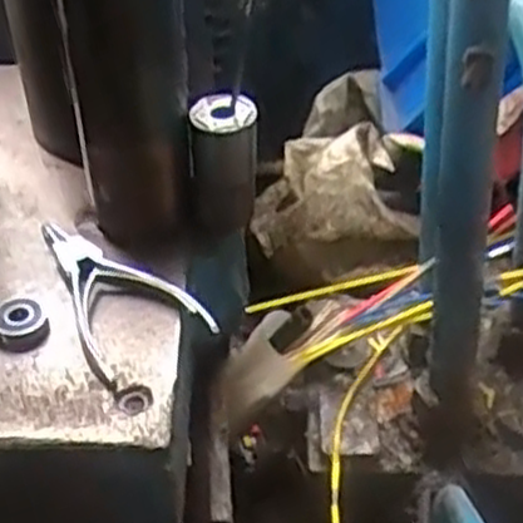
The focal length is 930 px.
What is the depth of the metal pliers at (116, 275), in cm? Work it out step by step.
Edge pixels: (43, 225), (219, 334)
Real size across the view ≈ 12.1 cm
Apparent size = √((219 − 43)² + (334 − 225)²) = 207 px
Depth = focal length × real size / apparent size = 930 × 12.1 / 207 = 54.4 cm
